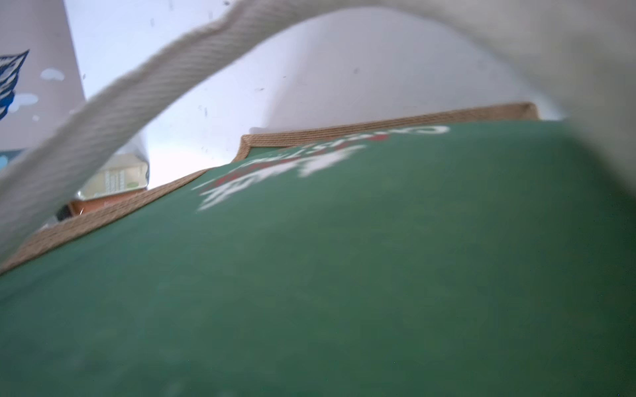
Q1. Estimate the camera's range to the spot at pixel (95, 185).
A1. 296 mm

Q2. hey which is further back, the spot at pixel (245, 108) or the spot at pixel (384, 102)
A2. the spot at pixel (245, 108)

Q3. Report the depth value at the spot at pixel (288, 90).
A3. 225 mm

